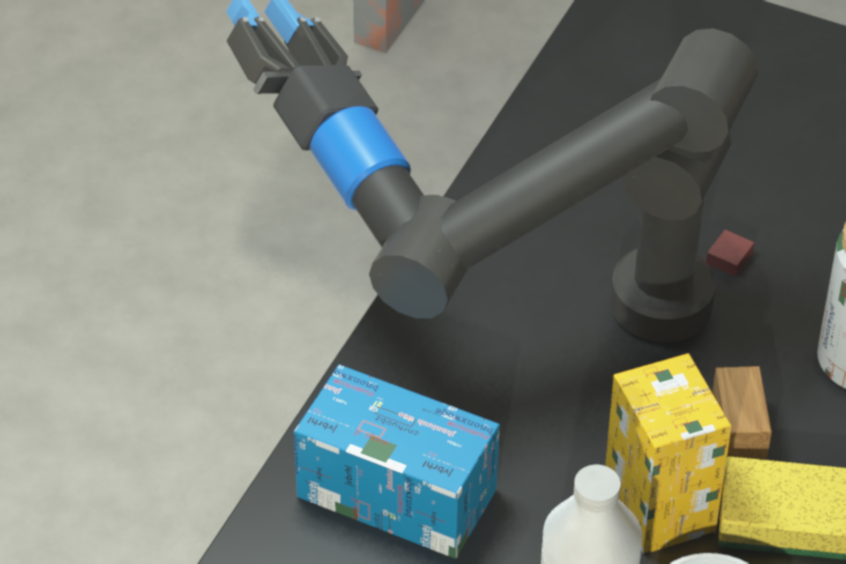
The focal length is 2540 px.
Find the distance between the block at <744, 411> and the camera. (Unit: m) 1.91 m
quick q: the box at <668, 450> under 0.8 m from the cam? (yes/no) no
Taking pixel <577, 151> as the closer one, how much farther is pixel <164, 276> (m)? 1.13 m
depth from camera for pixel <70, 236>
(Unit: m) 3.01 m
quick check: pixel <86, 497> or pixel <414, 463> closer to cam? pixel <414, 463>
